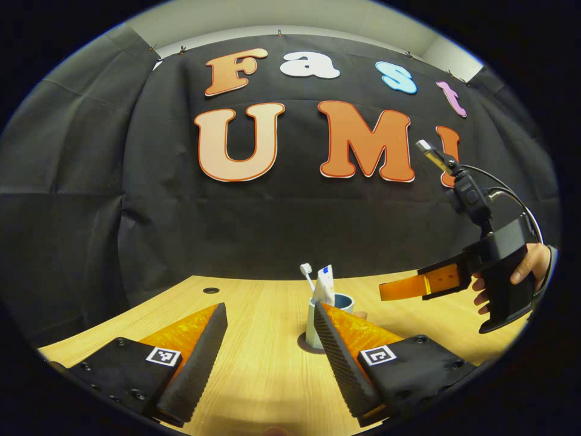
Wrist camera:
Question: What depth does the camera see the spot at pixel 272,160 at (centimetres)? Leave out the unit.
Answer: 59.6

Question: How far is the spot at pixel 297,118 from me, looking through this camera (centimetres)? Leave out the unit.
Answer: 57.4

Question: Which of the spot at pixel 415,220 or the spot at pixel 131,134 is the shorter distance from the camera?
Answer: spot at pixel 131,134

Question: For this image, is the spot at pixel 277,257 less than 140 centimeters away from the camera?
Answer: yep

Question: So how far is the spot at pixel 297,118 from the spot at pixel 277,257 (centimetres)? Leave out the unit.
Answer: 54.6

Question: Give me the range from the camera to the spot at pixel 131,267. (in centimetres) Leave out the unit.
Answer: 47.5

